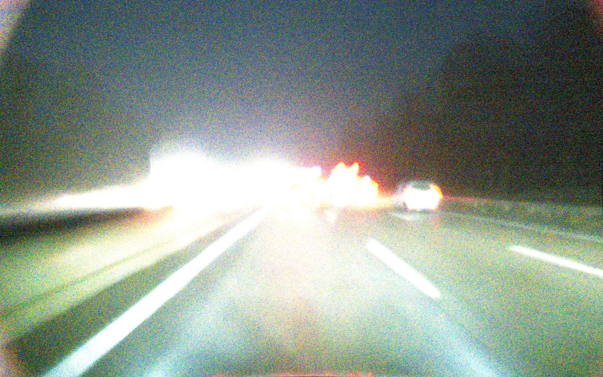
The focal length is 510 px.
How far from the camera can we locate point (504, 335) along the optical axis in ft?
17.9

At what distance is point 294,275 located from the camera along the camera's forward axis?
886 centimetres

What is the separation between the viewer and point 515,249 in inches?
524

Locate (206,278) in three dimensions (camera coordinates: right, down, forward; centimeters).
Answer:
(-169, 150, 860)

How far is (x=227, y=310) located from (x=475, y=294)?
12.3 ft

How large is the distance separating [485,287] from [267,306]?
367 cm

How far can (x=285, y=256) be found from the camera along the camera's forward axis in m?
11.1

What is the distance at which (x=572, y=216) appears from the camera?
24.8 metres

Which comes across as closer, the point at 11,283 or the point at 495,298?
the point at 11,283

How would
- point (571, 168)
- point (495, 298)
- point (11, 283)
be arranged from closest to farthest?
1. point (11, 283)
2. point (495, 298)
3. point (571, 168)

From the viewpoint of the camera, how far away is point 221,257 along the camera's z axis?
11.3m

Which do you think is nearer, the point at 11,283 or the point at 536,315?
the point at 11,283

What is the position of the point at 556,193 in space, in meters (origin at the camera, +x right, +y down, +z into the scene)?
(18.61, 0.62, 37.79)

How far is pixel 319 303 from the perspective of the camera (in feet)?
22.8

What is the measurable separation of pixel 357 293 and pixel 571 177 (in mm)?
47242

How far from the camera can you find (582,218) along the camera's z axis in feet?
78.5

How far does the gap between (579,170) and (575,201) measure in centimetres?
1707

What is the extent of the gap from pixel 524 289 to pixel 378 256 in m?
4.33

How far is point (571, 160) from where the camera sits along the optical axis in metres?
47.3

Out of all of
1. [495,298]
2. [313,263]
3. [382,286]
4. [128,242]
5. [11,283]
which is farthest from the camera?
[313,263]

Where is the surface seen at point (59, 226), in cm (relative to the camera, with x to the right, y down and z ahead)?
(-543, 85, 1113)

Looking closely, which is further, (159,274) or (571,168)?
(571,168)

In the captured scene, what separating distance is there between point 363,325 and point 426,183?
25.1 meters
